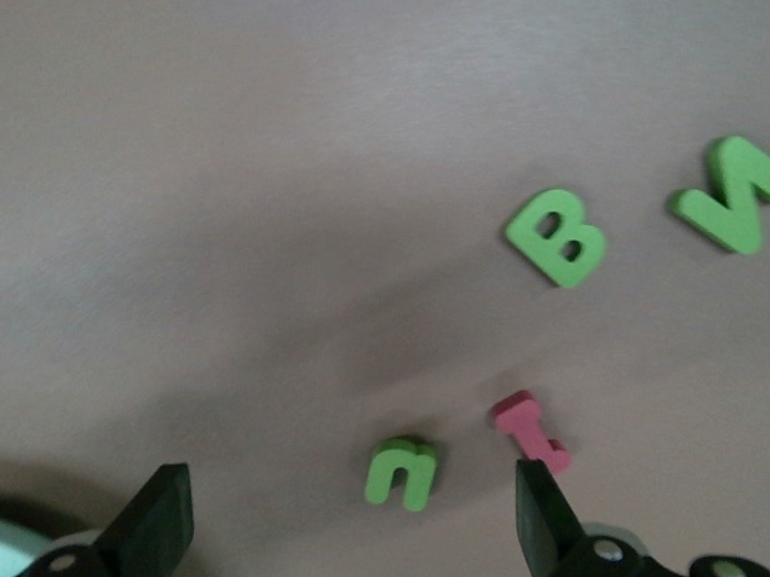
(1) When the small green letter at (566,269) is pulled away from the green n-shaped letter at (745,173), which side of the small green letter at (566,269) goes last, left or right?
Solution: Right
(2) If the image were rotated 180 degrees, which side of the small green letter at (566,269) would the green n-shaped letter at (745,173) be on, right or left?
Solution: Left
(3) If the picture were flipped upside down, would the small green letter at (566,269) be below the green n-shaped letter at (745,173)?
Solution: No
